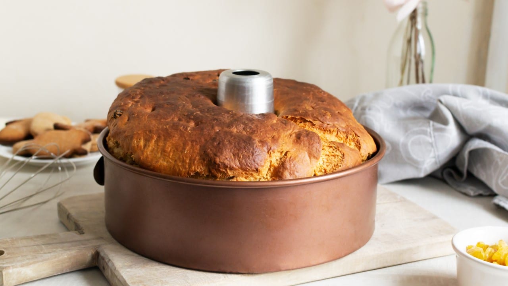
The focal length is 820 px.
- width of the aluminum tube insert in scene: 53 millimeters
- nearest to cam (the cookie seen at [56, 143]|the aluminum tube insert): the aluminum tube insert
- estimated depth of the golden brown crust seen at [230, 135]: 727 millimeters
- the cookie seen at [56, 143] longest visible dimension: 99 millimeters
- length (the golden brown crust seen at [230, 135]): 242 millimeters
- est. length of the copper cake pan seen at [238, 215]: 239 millimeters
